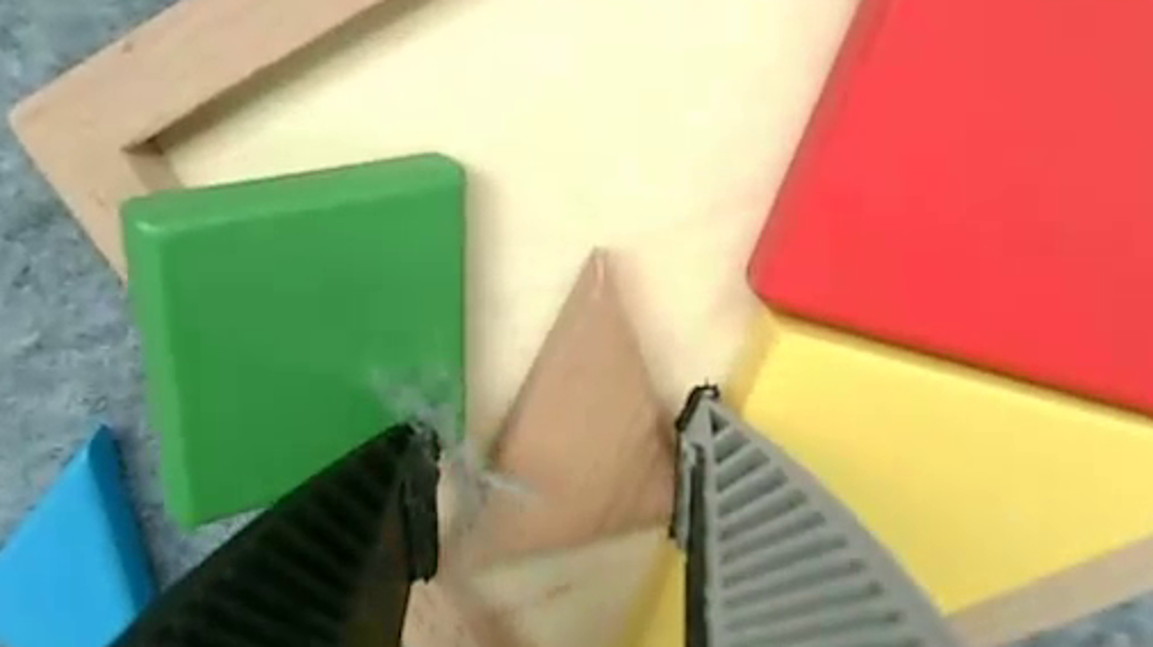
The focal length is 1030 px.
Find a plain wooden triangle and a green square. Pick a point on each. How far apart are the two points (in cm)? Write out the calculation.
Plain wooden triangle: pixel (577, 397), depth: about 12.3 cm
Green square: pixel (299, 329), depth: about 11.0 cm
Gap across the image: about 3.2 cm
Depth gap = 12.3 - 11.0 = 1.3 cm
Straight-line distance = sqrt(gap across the image^2 + depth gap^2) = sqrt(3.2^2 + 1.3^2) = 3.5 cm
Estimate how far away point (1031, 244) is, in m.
0.111
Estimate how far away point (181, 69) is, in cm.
10.6
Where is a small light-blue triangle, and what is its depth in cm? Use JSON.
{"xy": [62, 570], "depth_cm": 13.4}
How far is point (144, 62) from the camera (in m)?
0.106
